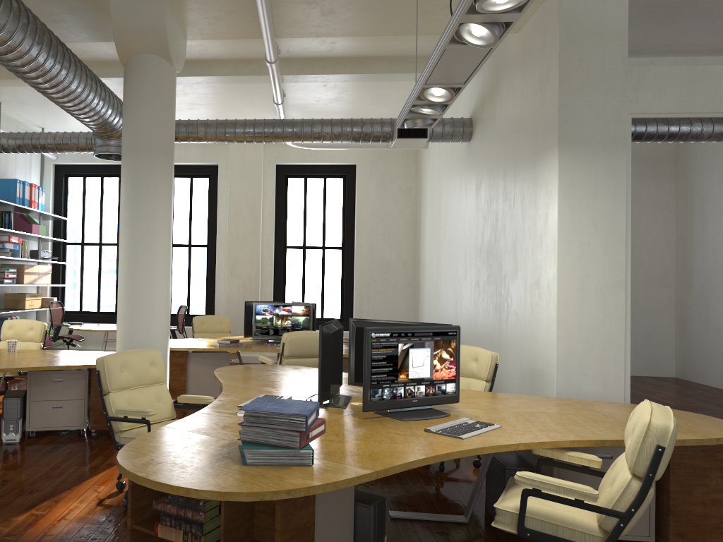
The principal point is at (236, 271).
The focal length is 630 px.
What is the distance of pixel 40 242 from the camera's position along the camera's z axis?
39.2ft

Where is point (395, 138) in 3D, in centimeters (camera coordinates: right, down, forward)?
(203, -169, 801)

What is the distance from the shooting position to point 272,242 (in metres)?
12.4

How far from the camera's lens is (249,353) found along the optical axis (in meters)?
12.2

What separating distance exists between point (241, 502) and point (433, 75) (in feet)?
9.38

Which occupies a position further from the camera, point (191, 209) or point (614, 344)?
point (191, 209)

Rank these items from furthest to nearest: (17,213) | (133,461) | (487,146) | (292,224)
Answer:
(292,224) > (17,213) > (487,146) > (133,461)

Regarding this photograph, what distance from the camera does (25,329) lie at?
7863mm

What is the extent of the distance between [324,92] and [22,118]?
5.55 m

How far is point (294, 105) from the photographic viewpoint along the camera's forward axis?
10119 millimetres

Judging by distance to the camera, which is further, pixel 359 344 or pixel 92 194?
pixel 92 194

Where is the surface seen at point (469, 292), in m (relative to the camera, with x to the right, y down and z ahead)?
(3.00, 0.28, 8.06)

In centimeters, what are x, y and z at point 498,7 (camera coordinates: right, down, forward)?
(125, -126, 298)

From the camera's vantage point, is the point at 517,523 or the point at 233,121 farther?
the point at 233,121

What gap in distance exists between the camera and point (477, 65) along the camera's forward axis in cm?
383

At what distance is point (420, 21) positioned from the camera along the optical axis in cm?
612

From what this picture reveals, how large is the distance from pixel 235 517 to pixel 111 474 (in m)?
2.50

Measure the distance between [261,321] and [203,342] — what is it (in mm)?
828

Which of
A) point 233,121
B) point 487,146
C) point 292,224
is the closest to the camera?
point 487,146

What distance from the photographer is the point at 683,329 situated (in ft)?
37.0

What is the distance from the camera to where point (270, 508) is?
280 cm

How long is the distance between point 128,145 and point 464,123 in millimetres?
4520

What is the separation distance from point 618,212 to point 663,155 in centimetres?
820
